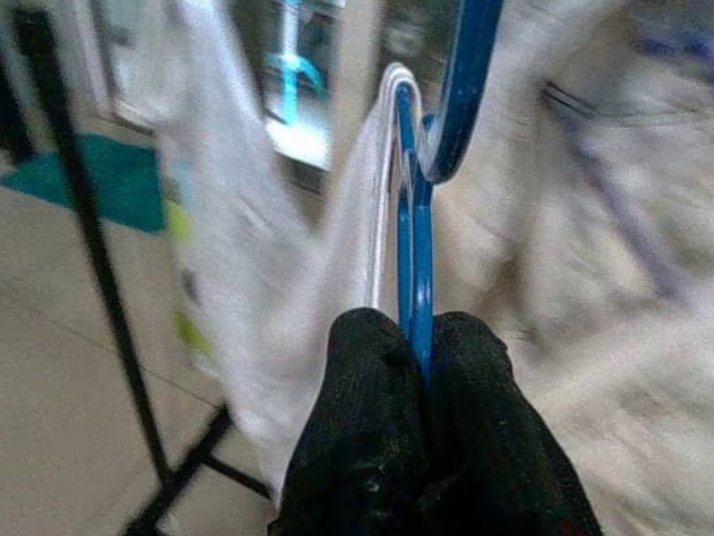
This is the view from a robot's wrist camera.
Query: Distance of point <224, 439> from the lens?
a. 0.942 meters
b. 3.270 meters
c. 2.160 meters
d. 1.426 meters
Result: a. 0.942 meters
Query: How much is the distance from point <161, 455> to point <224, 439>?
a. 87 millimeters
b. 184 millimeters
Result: b. 184 millimeters
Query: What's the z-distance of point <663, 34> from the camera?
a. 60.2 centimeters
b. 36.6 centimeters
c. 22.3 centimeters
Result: c. 22.3 centimeters
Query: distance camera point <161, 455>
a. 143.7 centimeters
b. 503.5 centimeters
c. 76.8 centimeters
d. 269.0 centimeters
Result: c. 76.8 centimeters
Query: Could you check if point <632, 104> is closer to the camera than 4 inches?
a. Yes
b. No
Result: b. No
